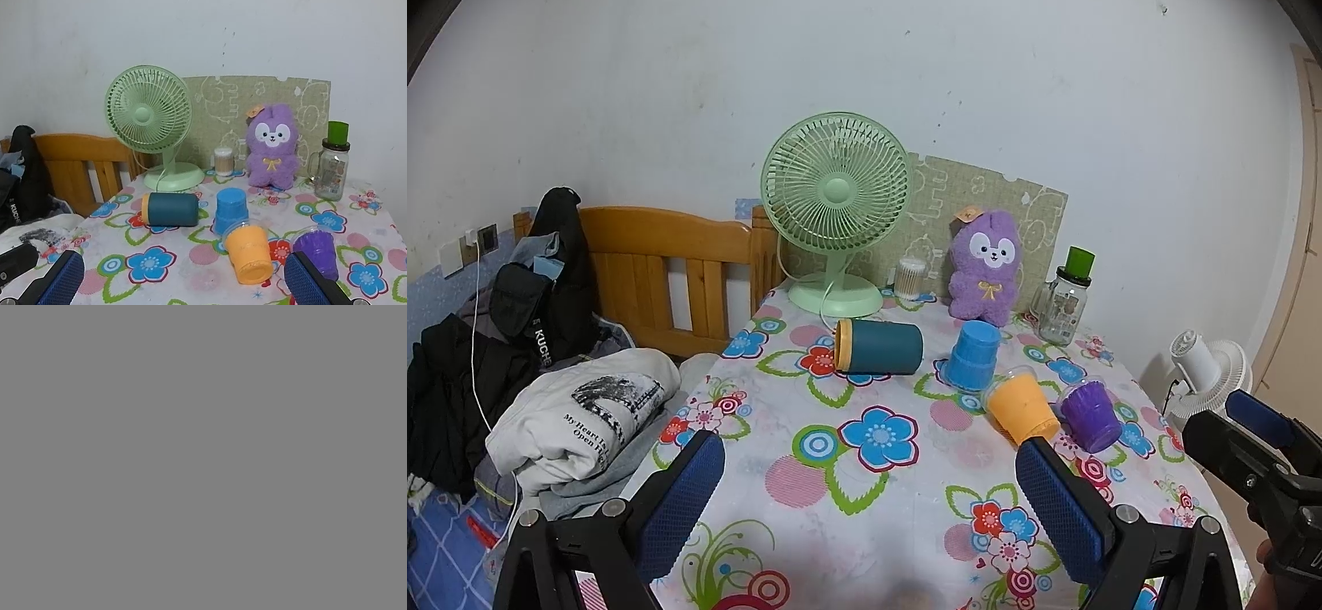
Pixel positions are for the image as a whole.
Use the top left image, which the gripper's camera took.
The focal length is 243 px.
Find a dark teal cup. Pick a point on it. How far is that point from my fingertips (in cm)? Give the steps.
Where the fingertips would meet: pixel (185, 250), depth ≈ 12.9 cm
Dark teal cup: pixel (173, 210), depth ≈ 47.4 cm
Ahead = object depth - fingertip depth = 47.4 - 12.9 = 34.5 cm
Right of the fingertips ≈ -2.2 cm
Down from the fingertips ≈ 1.5 cm
Total distance = √(ahead² + right² + down²) = √(34.5² + (-2.2)² + 1.5²) = 34.6 cm
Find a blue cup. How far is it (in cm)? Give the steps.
Pixel: (229, 210)
Edges: (214, 212), (248, 212)
Span in pixels = 248 - 214 = 34 px
True span ≈ 6.0 cm
Distance = focal length · true span / span in pixels = 243 · 6.0 / 34 = 42.9 cm
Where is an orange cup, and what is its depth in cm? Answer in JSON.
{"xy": [249, 254], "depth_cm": 32.3}
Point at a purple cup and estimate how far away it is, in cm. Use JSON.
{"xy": [318, 253], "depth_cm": 29.5}
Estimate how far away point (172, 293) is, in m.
0.333
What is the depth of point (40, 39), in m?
0.762
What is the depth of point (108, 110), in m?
0.564
